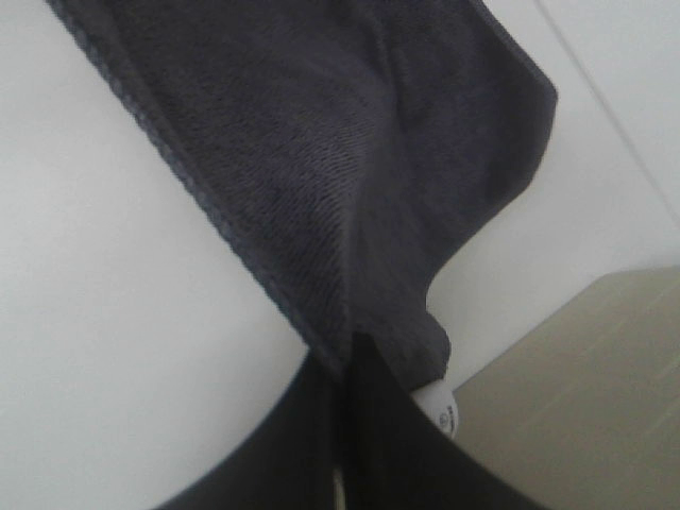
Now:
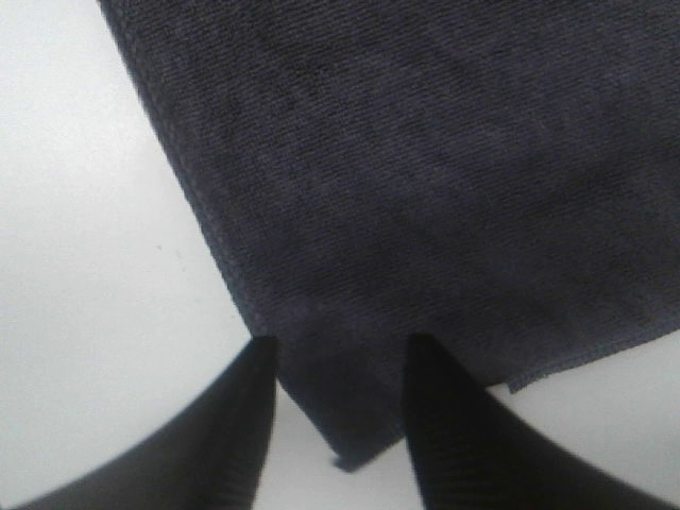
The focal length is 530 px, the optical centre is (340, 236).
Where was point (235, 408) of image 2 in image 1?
on the gripper
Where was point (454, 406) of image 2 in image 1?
on the gripper
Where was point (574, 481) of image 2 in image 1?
on the gripper
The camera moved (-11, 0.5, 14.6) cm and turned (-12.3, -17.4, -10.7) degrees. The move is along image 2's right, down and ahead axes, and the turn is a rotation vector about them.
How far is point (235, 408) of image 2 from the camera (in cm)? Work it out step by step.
Same point in image 1: it moves with the camera, so can't triangulate
Estimated depth ~ 8.5 cm
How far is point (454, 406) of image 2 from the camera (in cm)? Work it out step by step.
Same point in image 1: it moves with the camera, so can't triangulate
Estimated depth ~ 8.7 cm
